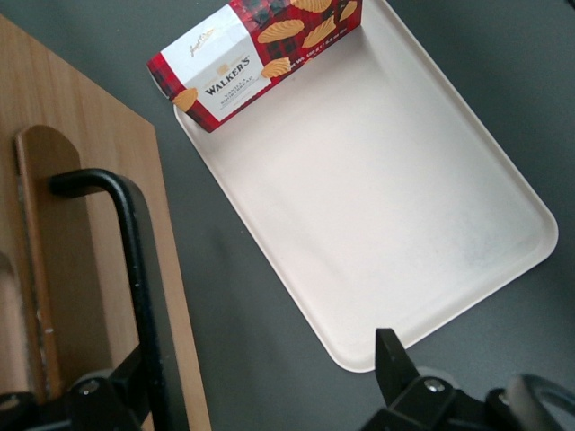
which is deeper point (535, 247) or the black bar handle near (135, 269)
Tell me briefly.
It would be point (535, 247).

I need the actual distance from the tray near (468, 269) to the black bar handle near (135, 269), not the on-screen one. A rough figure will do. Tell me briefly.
Best guess: 0.34 meters.

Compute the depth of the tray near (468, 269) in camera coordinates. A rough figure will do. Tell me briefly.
I'd say 0.36 meters.

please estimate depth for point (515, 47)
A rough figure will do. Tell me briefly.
About 0.37 meters from the camera.

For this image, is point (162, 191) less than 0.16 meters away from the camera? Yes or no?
No.

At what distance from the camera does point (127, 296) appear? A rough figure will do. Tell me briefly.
I'd estimate 0.18 meters.

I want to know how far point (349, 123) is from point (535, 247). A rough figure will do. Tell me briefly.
My estimate is 0.23 meters.

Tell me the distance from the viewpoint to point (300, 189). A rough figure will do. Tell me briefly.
That's 0.39 meters.

